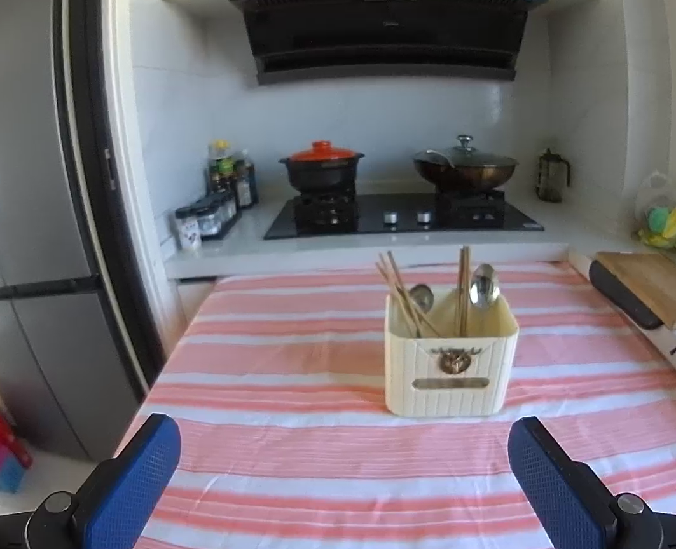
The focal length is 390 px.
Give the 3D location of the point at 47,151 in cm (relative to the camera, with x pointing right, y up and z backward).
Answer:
(-72.1, 32.4, -74.8)

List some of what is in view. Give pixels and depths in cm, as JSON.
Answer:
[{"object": "cream utensil holder", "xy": [449, 372], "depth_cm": 44.1}, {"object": "striped tablecloth", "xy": [346, 522], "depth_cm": 34.3}, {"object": "stove", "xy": [402, 216], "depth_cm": 109.3}]

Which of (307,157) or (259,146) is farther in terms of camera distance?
(259,146)

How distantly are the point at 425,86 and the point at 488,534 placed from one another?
133.8 centimetres

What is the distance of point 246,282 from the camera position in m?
0.89

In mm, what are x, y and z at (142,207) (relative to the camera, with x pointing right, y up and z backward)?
(-455, 163, -828)

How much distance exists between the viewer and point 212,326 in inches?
28.24

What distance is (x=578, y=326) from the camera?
2.051 feet

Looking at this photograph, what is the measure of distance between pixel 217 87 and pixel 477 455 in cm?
138.4

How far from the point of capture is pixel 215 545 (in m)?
0.32

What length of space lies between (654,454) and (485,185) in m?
0.84

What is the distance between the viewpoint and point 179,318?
98.4 cm

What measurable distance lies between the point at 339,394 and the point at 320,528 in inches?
8.31

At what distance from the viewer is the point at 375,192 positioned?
1405 mm

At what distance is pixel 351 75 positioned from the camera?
118.4cm

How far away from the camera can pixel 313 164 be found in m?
1.06

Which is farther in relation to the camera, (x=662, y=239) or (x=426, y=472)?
(x=662, y=239)

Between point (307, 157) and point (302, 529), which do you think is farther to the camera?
point (307, 157)
